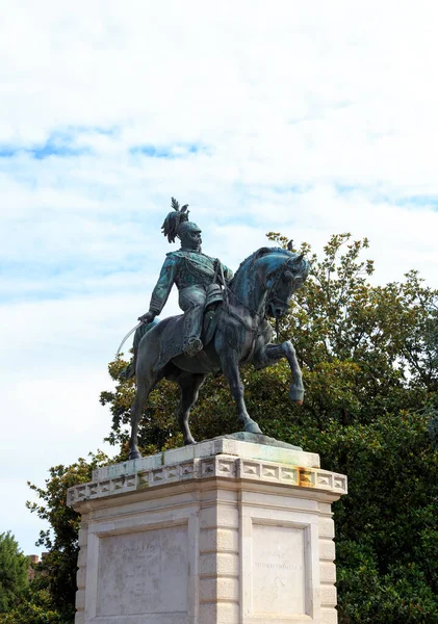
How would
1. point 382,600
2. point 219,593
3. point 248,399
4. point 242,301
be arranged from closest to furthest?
point 219,593, point 242,301, point 382,600, point 248,399

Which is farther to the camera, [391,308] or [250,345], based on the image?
[391,308]

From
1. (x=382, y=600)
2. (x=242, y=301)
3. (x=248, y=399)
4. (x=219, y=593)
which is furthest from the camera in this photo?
(x=248, y=399)

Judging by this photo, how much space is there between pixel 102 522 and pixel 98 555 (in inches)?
16.4

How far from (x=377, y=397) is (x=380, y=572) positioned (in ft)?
16.8

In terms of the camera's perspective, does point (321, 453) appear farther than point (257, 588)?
Yes

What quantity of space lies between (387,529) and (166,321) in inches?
470

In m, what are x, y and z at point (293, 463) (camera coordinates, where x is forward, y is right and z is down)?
(10.81, 0.89, 1.80)

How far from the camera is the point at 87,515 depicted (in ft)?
38.7

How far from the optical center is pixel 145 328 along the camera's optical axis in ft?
41.4

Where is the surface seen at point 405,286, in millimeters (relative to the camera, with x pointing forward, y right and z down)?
(27609, 5670, -776)

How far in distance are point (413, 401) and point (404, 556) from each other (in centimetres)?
461

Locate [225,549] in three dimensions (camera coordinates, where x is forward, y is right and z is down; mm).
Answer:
(9805, 67, 2570)

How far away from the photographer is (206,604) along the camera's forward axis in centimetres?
967

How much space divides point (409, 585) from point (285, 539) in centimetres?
1070

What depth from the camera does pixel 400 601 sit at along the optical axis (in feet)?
63.5

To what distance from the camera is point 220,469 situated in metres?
9.95

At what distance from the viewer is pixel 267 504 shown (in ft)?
33.8

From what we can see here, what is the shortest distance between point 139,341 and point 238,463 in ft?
10.2

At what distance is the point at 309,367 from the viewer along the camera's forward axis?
82.9ft

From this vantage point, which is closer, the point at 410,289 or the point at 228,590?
the point at 228,590

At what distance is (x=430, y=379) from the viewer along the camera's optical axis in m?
26.2

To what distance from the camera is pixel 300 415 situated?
78.0 feet
